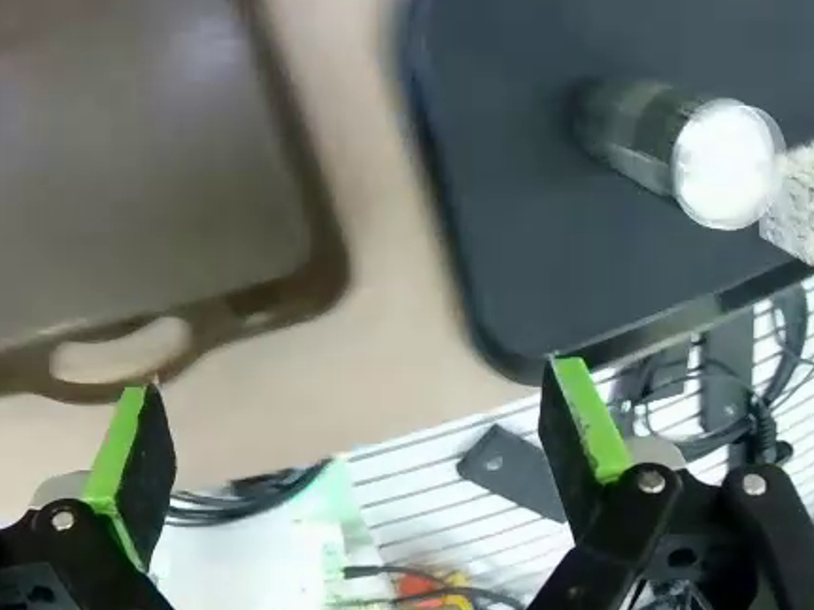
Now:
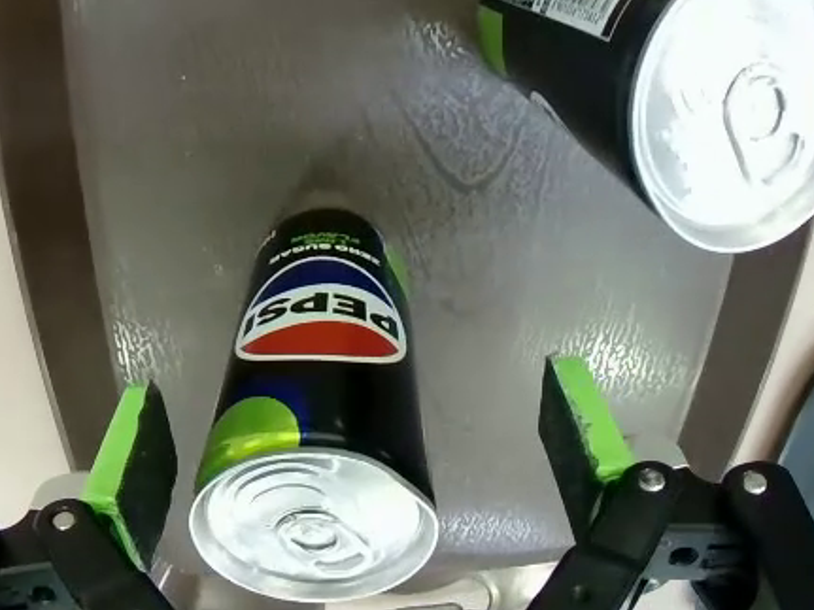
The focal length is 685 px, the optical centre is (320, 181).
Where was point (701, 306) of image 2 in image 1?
out of view
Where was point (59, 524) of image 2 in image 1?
on the gripper
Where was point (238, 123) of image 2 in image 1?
out of view
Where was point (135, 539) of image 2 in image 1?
on the gripper
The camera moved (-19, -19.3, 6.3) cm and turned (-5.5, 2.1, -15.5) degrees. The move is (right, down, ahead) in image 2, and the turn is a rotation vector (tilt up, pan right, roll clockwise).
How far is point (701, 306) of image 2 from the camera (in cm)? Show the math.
Match in image 1: out of view, so can't triangulate
Depth by eye ≈ 24.8 cm
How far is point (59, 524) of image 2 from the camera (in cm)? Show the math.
Match in image 1: it moves with the camera, so can't triangulate
Depth by eye ≈ 8.9 cm
